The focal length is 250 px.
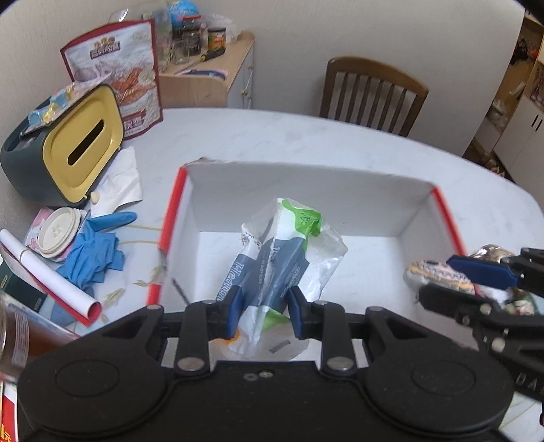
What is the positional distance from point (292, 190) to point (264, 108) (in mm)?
1013

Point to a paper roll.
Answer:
(48, 272)

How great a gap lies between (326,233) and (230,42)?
923 mm

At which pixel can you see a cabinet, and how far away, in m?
(204,82), 0.450 m

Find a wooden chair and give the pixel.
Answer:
(378, 71)

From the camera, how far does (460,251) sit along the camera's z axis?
19.7 centimetres

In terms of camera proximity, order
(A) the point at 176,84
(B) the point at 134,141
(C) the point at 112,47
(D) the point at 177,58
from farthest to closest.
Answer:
(D) the point at 177,58 > (A) the point at 176,84 > (B) the point at 134,141 > (C) the point at 112,47

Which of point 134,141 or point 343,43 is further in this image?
point 343,43

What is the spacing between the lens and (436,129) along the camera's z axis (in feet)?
3.463

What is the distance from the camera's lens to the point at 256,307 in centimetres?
13.7

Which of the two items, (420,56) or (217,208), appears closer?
(217,208)

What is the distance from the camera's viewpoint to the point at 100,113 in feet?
0.991

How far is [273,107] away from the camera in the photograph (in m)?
1.106

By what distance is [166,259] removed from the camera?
7.04 inches

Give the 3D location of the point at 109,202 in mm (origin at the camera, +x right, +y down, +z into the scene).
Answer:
(-235, -45, 326)

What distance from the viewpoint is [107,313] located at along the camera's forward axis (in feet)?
0.789

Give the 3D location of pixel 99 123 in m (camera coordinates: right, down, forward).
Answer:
(-0.263, -0.171, 0.307)

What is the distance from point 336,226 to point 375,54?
986 millimetres

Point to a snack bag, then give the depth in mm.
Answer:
[116,71], 307 mm

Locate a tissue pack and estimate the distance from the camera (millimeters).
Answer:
(282, 258), 147 millimeters

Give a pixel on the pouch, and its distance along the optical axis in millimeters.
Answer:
(439, 275), 128 millimeters

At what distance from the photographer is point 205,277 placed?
0.913ft

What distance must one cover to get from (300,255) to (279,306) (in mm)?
33
